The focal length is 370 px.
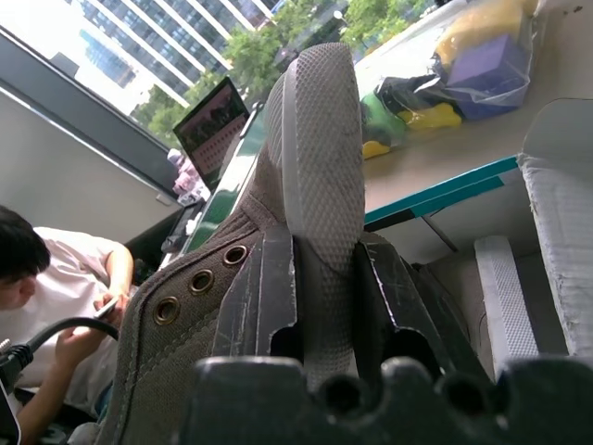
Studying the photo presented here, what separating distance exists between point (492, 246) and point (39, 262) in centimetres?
100.2

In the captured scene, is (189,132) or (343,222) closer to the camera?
(343,222)

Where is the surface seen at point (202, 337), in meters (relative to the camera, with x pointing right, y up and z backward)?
(-0.025, -0.032, -0.099)

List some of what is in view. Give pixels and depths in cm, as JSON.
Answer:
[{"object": "person", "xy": [37, 288], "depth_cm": 92.3}, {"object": "dark treaded sole", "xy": [315, 139], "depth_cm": 8.5}]

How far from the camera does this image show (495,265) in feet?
0.80

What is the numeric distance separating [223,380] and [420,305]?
0.04m

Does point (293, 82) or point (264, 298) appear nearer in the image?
point (264, 298)

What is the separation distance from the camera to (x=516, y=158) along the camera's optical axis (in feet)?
0.63

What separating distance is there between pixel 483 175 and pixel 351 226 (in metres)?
0.16

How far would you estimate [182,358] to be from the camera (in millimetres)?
99

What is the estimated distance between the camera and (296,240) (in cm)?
8.2

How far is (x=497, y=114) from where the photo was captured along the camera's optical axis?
0.35 metres

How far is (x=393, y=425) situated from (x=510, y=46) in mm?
383

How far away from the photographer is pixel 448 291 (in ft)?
0.88

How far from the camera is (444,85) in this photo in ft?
1.15

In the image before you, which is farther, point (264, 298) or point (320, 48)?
point (320, 48)

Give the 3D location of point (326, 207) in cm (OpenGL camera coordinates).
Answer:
(0.8, 0.3, -8.2)

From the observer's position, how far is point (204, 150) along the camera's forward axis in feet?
3.11
